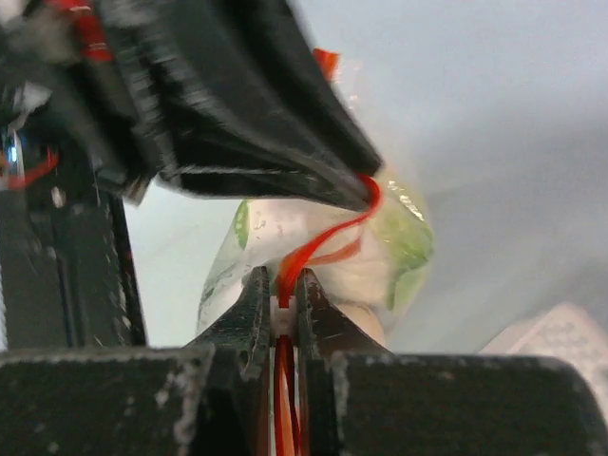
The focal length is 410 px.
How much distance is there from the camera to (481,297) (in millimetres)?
434

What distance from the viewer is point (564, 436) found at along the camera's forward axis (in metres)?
0.031

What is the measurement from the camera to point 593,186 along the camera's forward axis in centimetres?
48.1

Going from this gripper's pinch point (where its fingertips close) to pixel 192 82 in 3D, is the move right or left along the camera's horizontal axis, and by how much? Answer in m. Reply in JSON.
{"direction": "left", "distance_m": 0.022}

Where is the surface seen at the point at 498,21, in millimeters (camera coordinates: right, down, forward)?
(256, -273, 547)

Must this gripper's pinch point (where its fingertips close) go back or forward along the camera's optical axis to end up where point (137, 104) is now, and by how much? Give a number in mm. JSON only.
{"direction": "back", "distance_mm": 36}

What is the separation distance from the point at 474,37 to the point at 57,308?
23.18 inches

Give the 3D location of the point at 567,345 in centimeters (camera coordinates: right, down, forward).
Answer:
(23.7, 10.6, 37.4)

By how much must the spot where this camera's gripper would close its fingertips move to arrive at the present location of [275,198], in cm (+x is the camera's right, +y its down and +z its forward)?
(-0.6, -3.0, 2.3)

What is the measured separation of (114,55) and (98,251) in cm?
37.0

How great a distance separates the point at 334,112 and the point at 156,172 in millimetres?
71

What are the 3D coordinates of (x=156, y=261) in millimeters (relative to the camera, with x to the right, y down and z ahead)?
(-156, 36, 425)

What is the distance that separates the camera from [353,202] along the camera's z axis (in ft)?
0.554

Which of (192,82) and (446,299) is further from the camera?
(446,299)

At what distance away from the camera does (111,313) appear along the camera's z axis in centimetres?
40.3

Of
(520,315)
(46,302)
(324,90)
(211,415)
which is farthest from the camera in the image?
(520,315)

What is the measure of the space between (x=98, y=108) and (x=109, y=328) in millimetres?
331

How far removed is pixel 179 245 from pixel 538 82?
481mm

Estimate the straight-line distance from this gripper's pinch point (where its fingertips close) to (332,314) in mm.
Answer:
54

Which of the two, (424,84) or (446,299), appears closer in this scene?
(446,299)

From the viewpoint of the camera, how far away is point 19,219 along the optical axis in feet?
1.385

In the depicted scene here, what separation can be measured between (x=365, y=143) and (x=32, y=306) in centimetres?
39.5

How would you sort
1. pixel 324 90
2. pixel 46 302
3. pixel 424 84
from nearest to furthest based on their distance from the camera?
1. pixel 324 90
2. pixel 46 302
3. pixel 424 84

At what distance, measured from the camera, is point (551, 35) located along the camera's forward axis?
0.545 meters

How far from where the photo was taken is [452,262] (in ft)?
1.455

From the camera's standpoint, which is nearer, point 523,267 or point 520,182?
point 523,267

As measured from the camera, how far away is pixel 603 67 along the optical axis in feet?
1.751
